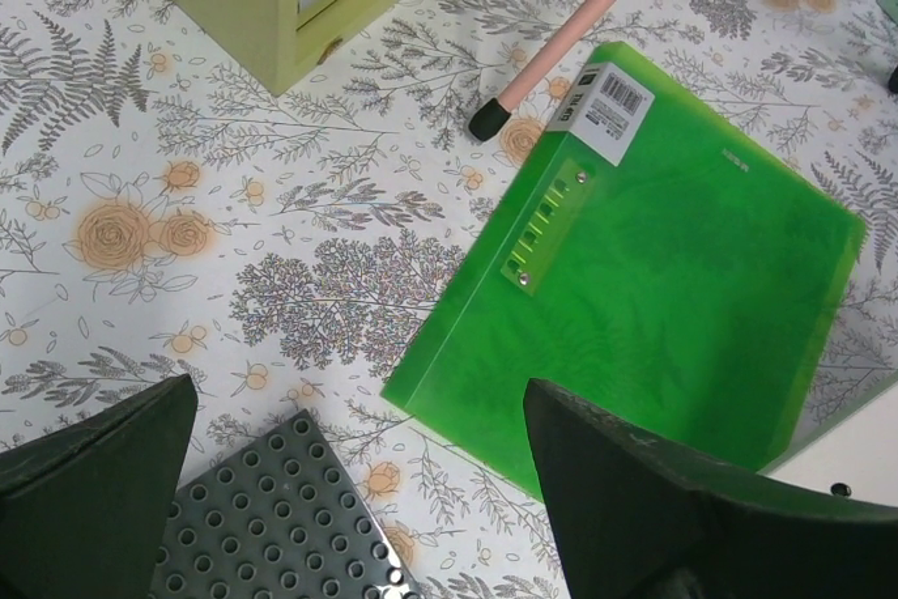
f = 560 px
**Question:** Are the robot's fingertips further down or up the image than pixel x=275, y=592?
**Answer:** Up.

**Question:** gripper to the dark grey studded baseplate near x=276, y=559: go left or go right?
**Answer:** Left.

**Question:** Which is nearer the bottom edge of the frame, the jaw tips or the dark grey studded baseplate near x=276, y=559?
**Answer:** The dark grey studded baseplate near x=276, y=559.

